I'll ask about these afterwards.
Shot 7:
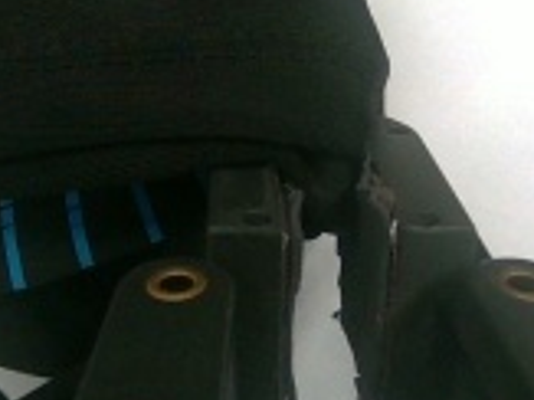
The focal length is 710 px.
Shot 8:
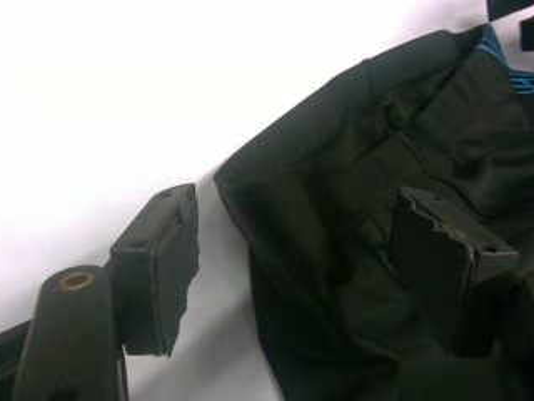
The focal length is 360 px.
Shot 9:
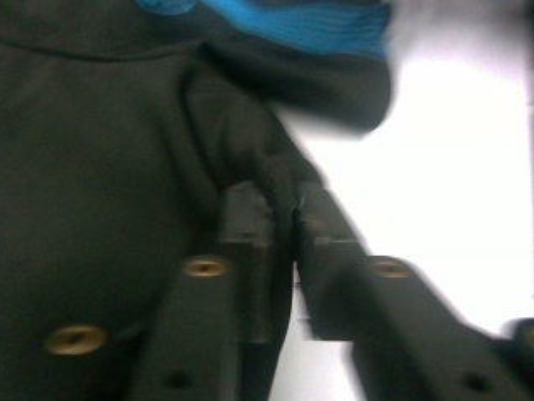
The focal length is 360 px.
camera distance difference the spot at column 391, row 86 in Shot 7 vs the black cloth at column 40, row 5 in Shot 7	6 centimeters
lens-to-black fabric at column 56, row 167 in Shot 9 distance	16 centimeters
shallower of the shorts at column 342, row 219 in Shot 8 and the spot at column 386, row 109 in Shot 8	The shorts at column 342, row 219 in Shot 8
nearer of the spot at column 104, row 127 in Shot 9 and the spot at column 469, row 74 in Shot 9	The spot at column 104, row 127 in Shot 9
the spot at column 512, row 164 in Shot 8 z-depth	23 centimeters
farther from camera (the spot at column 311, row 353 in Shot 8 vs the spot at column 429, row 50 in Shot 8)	The spot at column 429, row 50 in Shot 8
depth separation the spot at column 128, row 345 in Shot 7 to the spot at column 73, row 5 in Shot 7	3 centimeters
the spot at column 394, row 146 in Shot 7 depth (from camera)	10 centimeters
